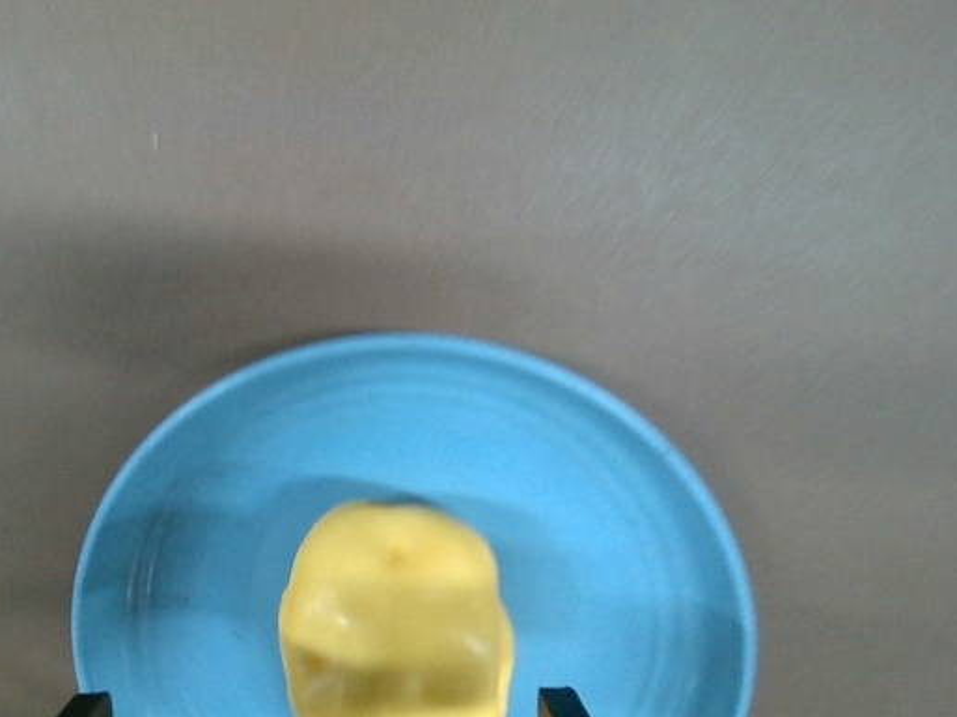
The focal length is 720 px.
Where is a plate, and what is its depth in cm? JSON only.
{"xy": [625, 592], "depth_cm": 21.2}
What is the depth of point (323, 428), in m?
0.209
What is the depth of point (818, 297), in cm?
19.6
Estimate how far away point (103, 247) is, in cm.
21.0
